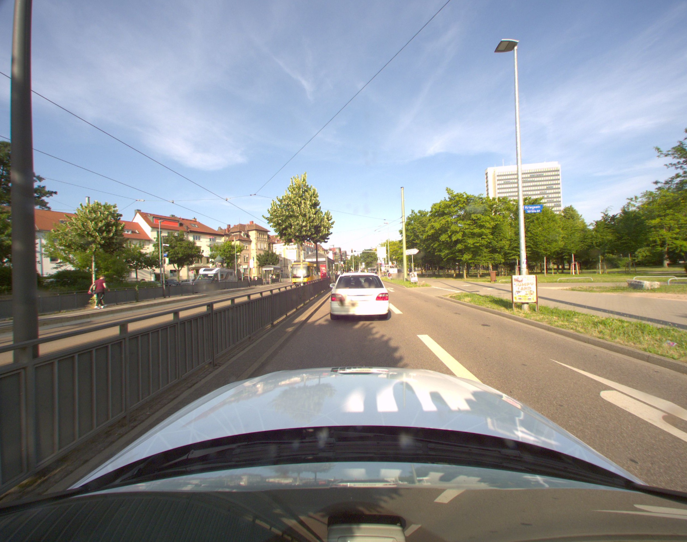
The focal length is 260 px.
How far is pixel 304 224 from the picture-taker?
40.1ft

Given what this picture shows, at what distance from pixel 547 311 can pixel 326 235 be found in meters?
9.53

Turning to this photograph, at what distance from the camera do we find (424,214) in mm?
39921

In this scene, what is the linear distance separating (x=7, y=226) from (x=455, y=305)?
38.9 meters

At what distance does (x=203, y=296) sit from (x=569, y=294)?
21848mm

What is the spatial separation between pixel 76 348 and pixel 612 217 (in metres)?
46.0

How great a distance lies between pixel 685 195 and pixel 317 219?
28.8 meters

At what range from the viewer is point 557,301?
982cm

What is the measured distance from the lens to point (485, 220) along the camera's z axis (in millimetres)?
25617

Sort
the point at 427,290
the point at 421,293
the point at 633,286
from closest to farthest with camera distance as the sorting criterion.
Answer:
the point at 633,286 → the point at 421,293 → the point at 427,290

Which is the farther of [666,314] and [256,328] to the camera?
[666,314]

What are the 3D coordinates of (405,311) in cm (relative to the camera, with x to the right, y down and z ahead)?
(209, 150, 935)

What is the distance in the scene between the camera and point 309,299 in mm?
12379

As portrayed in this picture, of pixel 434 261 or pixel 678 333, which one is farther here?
pixel 434 261

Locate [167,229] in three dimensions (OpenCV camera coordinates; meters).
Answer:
(-41.06, -8.87, 58.22)

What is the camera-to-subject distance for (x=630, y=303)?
27.1ft

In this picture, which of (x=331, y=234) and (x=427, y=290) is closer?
(x=331, y=234)

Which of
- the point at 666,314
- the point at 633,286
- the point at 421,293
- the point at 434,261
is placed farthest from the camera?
the point at 434,261

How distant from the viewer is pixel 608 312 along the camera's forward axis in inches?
286

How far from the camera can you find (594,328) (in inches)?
221

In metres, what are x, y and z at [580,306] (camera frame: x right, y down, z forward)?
(7.75, 1.21, 8.57)

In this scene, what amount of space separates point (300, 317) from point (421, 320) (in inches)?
141

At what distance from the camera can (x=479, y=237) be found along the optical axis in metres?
29.1
